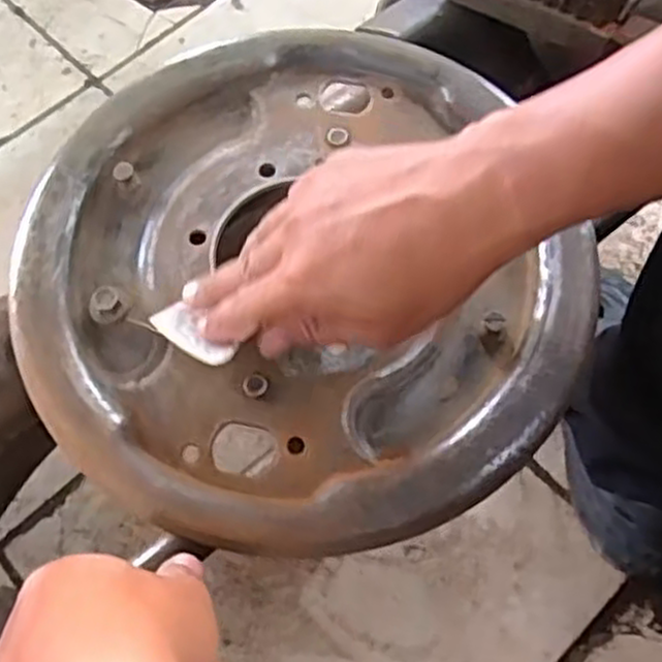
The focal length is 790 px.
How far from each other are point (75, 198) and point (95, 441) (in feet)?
0.452

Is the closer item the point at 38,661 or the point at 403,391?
the point at 38,661

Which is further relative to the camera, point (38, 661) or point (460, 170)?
point (460, 170)

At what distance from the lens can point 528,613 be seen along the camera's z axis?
0.678 m

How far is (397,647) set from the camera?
0.665m

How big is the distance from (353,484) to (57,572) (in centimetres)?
14.0

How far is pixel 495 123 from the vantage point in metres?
0.306

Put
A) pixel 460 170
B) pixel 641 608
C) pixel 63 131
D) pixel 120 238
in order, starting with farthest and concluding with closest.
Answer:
pixel 63 131 → pixel 641 608 → pixel 120 238 → pixel 460 170

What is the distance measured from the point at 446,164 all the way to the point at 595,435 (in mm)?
373

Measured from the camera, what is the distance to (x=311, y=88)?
464 millimetres

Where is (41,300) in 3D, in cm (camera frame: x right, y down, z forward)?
(-14.8, -1.6, 39.8)

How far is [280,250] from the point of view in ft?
1.085

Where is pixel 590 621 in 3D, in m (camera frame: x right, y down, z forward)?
(0.213, 0.237, 0.674)

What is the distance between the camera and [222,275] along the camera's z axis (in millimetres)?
380

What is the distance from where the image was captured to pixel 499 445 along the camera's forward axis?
36.9 cm

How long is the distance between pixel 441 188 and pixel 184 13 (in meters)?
0.788

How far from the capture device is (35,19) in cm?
97.1

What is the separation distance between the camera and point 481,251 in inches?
11.90

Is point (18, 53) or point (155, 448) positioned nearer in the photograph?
point (155, 448)

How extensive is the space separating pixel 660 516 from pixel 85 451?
0.448m

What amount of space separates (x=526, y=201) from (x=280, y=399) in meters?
0.159

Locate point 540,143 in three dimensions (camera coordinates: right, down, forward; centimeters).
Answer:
(7.8, -7.0, 29.1)

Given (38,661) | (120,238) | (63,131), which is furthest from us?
(63,131)
